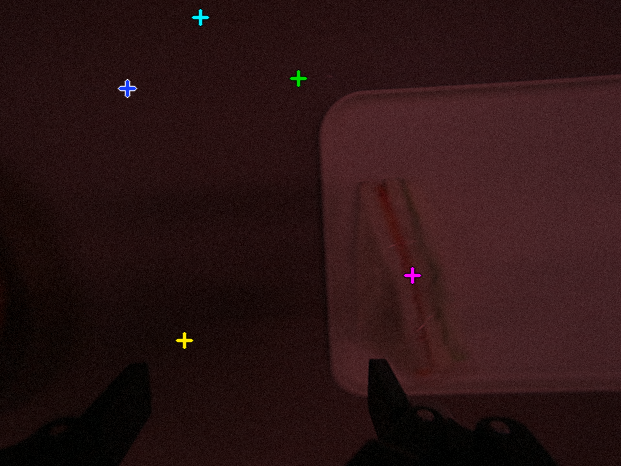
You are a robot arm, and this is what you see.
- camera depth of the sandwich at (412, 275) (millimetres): 309
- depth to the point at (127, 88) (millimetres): 302
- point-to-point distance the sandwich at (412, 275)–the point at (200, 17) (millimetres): 262
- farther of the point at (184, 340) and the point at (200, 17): point at (184, 340)
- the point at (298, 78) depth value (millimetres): 294
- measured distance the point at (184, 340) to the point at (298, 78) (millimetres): 255
